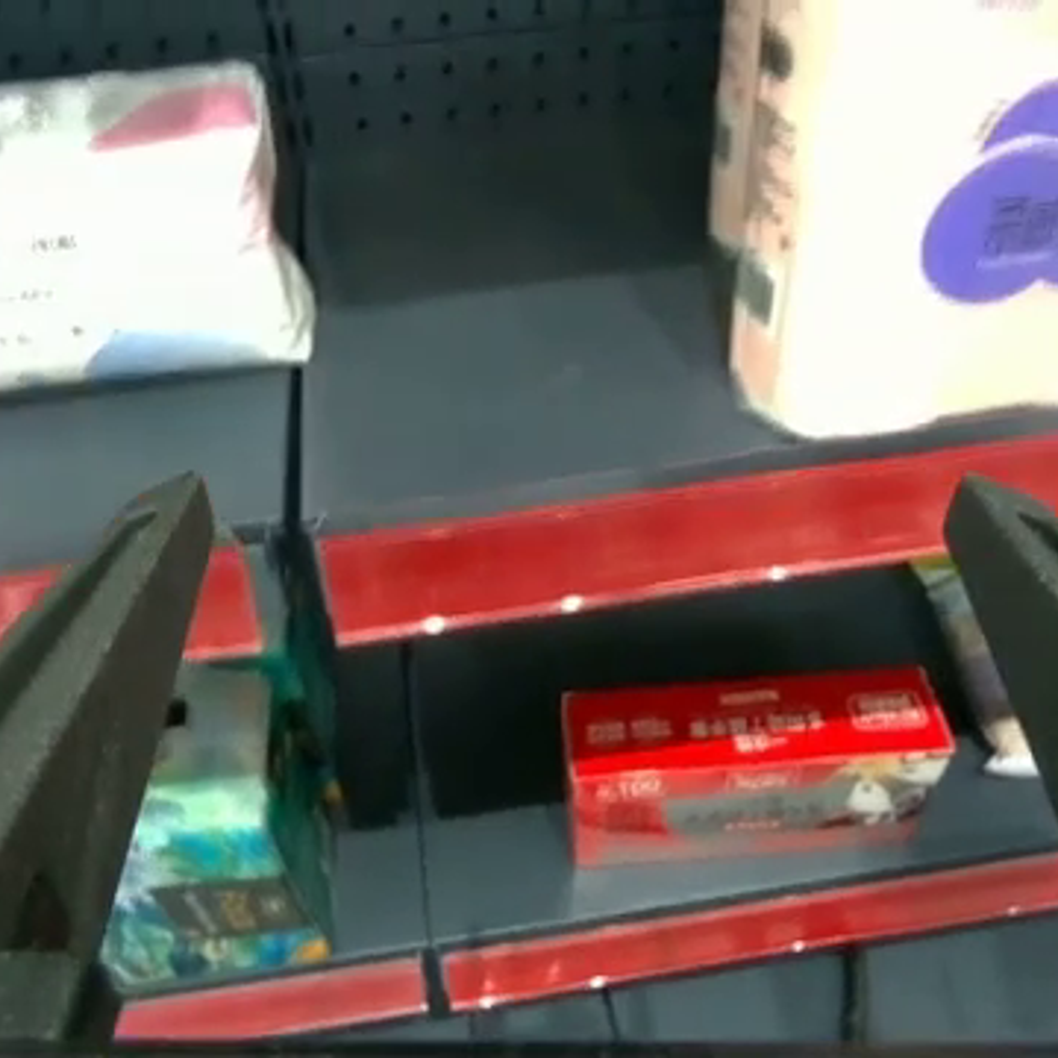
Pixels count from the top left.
Question: If an object at the centre and the red box at pixel column 786, row 762 were listed from left to right, would the red box at pixel column 786, row 762 be listed after or before the centre object?
Answer: after

Question: In a left-right mirrored copy of this photo, which side shows the teal box at pixel column 224, row 894, left or right?
Answer: right

